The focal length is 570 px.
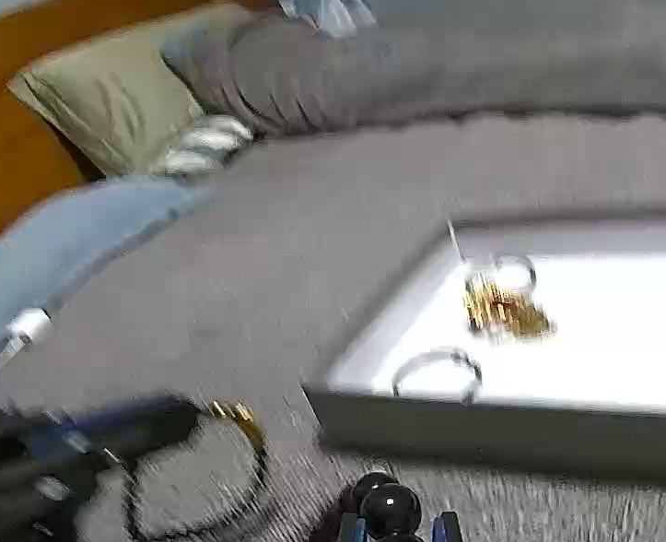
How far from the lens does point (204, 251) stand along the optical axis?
62.4 centimetres

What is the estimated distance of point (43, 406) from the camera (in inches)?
16.85

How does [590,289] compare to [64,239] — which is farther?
[64,239]

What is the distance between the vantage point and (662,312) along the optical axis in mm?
264

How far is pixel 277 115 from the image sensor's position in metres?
1.043

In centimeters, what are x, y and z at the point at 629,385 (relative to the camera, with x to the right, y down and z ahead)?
(13.2, 4.7, 22.5)

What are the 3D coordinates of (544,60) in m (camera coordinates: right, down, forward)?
(0.274, -0.300, 0.704)

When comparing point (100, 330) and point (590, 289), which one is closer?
point (590, 289)

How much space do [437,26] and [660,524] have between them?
1.198 metres

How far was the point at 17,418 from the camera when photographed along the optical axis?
18.2 centimetres

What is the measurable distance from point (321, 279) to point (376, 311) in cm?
13.4

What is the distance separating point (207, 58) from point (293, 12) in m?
0.957

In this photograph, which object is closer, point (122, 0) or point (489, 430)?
point (489, 430)

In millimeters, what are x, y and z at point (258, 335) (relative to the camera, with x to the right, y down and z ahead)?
(-52, 44, 392)

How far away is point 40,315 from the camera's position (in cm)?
63.8

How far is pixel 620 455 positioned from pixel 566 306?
5.30 inches

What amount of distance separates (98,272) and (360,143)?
16.40 inches

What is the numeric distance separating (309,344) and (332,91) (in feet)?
2.322

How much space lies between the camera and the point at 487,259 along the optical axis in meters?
0.379

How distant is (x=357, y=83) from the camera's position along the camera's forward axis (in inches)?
36.77

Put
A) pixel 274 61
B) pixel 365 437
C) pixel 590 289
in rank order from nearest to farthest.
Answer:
pixel 365 437 → pixel 590 289 → pixel 274 61

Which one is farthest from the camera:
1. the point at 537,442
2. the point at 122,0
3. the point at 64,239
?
the point at 122,0

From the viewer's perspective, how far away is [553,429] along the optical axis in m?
0.187
